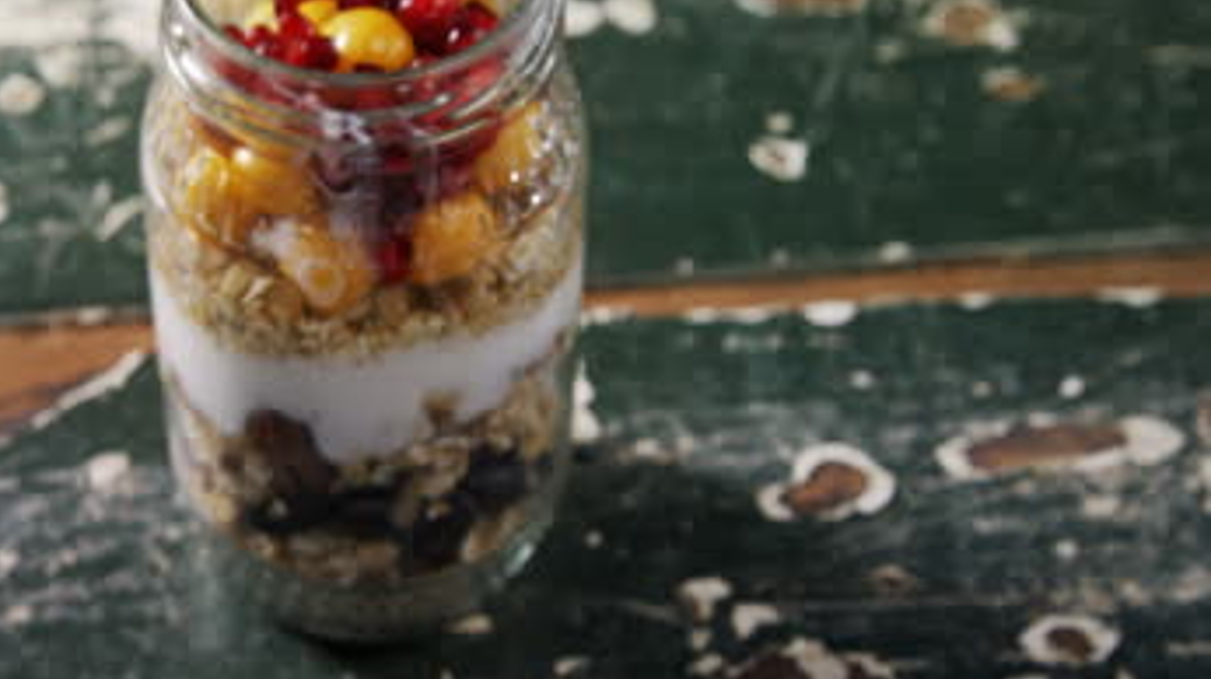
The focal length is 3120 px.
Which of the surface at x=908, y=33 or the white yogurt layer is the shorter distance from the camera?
the white yogurt layer
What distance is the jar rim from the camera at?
518 millimeters
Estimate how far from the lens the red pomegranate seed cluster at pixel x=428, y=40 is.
544 millimeters
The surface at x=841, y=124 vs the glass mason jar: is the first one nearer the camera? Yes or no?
no
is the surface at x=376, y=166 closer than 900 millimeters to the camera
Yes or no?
yes
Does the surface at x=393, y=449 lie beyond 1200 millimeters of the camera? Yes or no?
no
